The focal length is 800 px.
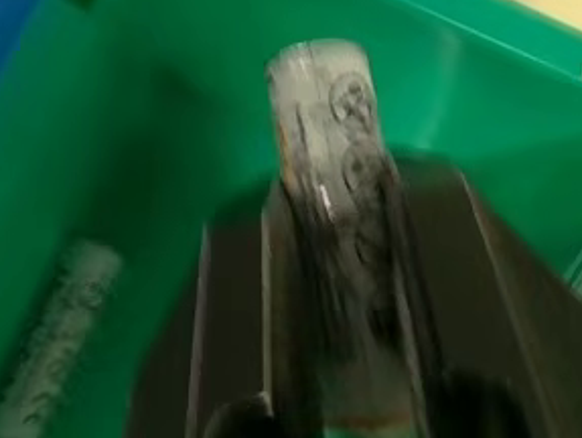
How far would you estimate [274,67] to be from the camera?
100mm

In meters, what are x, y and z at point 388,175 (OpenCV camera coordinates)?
(0.011, -0.005, 0.094)

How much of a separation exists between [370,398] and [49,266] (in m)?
0.111

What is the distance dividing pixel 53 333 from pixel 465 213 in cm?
13.0

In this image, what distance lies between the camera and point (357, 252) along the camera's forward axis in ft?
0.308

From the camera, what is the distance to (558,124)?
6.22 inches

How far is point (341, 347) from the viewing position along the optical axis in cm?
9.4

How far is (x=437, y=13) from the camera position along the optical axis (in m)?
0.144

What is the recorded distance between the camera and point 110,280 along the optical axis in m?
0.192

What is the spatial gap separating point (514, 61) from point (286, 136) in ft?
0.225

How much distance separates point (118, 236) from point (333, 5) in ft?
0.264

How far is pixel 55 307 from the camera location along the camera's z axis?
7.33 inches

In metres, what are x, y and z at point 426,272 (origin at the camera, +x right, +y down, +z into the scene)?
(0.012, 0.005, 0.072)

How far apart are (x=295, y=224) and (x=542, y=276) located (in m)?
0.032

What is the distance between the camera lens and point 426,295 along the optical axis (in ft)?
0.231

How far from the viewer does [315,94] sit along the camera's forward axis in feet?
0.316

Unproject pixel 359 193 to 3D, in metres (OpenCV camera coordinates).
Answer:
(0.008, -0.003, 0.094)
